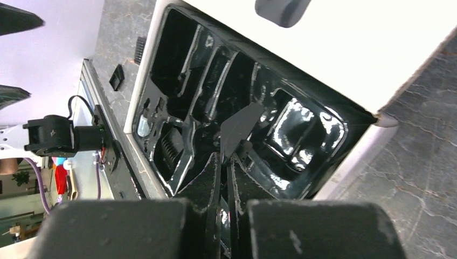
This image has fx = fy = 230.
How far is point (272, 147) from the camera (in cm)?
17.9
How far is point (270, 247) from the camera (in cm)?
3.0
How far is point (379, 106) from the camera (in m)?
0.116
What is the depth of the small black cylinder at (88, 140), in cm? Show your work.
True span ≈ 5.7 cm
Edges: (87, 126), (89, 150)
Span in pixels = √((89 − 87)² + (150 − 126)²) = 24 px
Depth = focal length × true span / span in pixels = 230 × 5.7 / 24 = 54.6 cm
